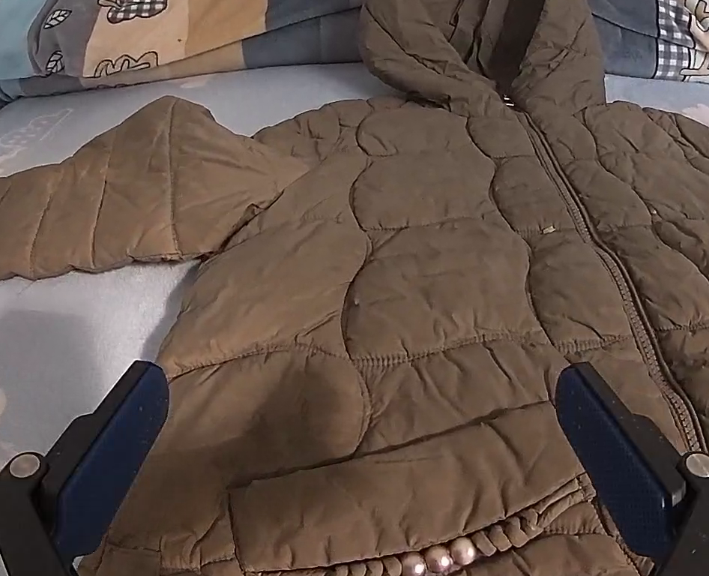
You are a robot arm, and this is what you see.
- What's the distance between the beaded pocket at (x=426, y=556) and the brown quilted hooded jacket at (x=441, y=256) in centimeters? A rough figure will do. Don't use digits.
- Sixteen centimetres
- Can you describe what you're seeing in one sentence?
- A brown quilted garment with a hood and a zip lies spread out on a pale sheet, with patterned patchwork fabric behind it and my two gripper fingers in the foreground.
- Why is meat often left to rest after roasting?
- So its juices redistribute
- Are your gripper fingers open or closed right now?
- Open, with a gap between them
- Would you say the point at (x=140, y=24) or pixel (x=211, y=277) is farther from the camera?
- The point at (x=140, y=24)
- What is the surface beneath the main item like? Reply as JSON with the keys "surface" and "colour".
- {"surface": "fabric sheet, like bedding", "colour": "pale bluish grey"}
